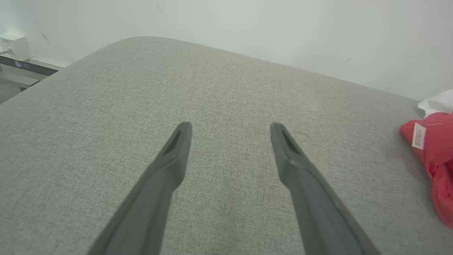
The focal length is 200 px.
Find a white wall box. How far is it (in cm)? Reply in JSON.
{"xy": [11, 45], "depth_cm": 69.0}
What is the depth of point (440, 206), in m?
0.181
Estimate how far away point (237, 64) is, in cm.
37.0
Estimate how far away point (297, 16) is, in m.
0.534
